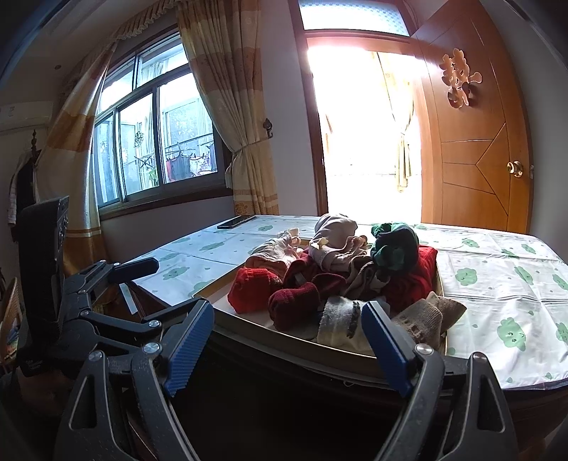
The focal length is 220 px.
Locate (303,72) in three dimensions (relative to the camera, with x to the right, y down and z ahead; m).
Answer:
(0.093, -1.032, 1.018)

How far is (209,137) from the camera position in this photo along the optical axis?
1251 mm

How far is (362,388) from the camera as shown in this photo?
0.15 meters

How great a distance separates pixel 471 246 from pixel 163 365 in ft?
1.86

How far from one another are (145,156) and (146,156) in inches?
0.83

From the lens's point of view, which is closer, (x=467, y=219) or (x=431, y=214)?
(x=467, y=219)

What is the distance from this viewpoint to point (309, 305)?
0.25 metres

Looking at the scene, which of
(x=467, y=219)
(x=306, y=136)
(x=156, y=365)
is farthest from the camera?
(x=306, y=136)

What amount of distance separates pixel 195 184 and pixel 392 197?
208.5 centimetres

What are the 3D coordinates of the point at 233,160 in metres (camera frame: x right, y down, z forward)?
(-0.318, -0.480, 1.177)

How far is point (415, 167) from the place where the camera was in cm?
205.6

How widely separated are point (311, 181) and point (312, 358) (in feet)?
4.01

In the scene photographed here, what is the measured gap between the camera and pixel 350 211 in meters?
2.43

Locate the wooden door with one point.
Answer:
(476, 149)

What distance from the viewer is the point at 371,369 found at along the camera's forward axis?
14.9 centimetres

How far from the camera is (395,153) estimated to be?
2086 millimetres

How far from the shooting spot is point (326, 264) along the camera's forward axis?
0.890ft

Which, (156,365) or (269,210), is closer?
(156,365)
